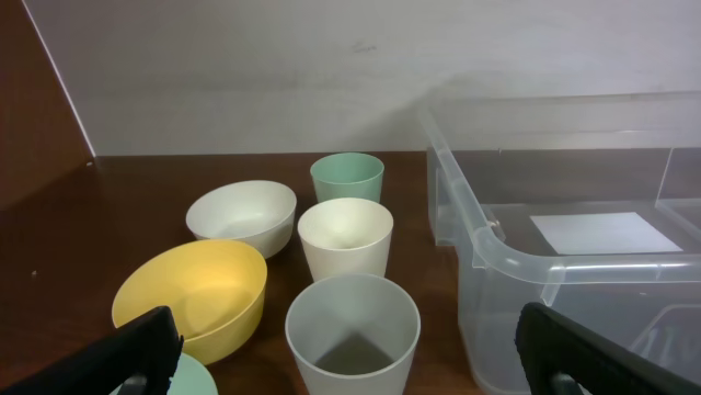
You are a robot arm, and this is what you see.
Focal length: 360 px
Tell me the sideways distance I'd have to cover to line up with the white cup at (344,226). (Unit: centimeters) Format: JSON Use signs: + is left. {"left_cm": 0.7}
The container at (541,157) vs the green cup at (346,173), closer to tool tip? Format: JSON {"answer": "green cup"}
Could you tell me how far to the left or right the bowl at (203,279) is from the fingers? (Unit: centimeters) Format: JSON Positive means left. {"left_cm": 14.4}
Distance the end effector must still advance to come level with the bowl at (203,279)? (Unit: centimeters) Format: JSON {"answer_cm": 20.2}
